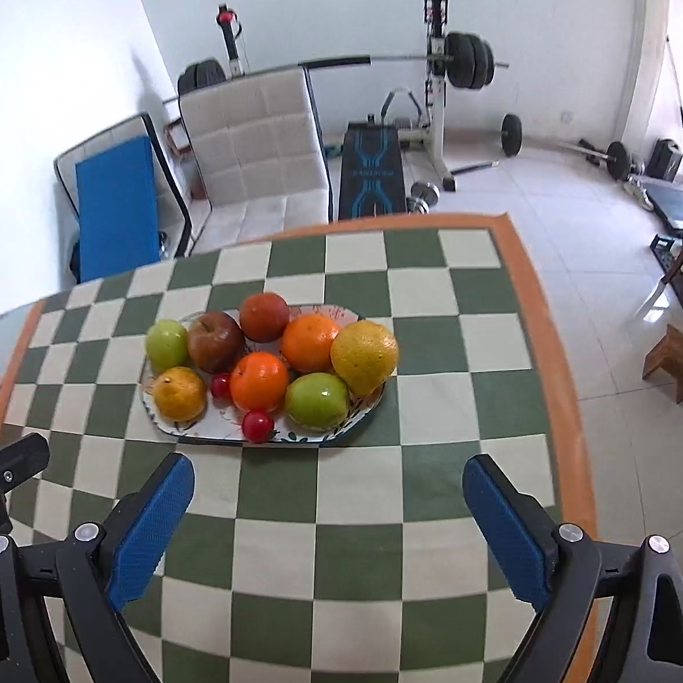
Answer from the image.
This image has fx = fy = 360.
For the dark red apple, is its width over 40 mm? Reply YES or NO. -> YES
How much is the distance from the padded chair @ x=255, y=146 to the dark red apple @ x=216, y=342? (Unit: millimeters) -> 849 mm
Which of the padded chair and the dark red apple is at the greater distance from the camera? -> the padded chair
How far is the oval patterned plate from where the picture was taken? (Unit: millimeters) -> 342 mm
